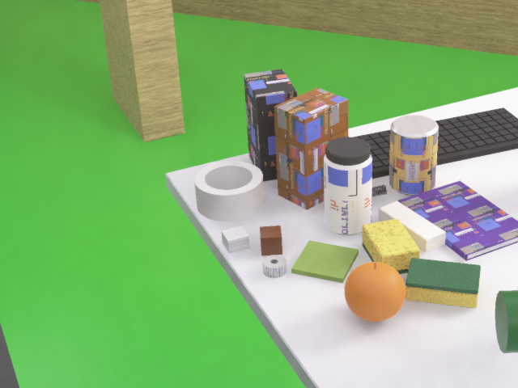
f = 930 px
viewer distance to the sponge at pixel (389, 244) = 1.30 metres
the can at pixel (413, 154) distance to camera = 1.44 metres
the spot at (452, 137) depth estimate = 1.60 metres
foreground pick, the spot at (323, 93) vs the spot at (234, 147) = the spot at (323, 93)
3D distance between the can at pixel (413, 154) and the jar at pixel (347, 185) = 0.16 metres
